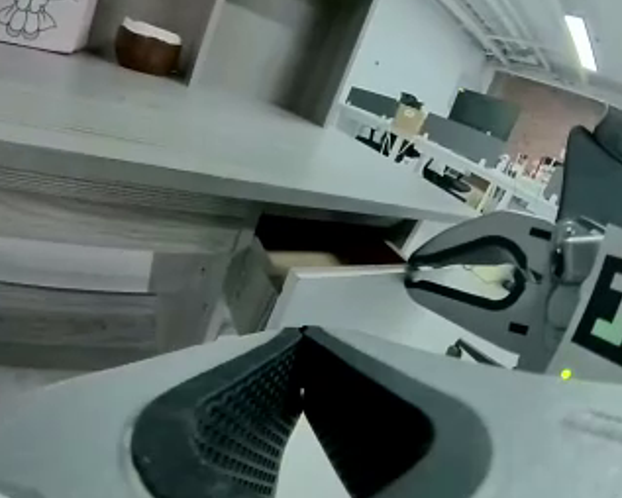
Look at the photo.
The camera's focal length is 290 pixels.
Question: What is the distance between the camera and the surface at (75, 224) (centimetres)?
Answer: I'd say 16.3 cm.

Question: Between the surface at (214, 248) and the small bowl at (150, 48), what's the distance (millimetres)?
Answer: It comes to 326 mm.

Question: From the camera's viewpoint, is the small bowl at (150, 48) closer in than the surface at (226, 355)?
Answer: no

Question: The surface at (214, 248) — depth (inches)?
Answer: It's 9.0 in away.

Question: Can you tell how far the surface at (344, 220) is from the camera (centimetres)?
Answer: Depth: 30.5 cm.

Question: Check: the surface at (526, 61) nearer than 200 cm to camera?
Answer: no

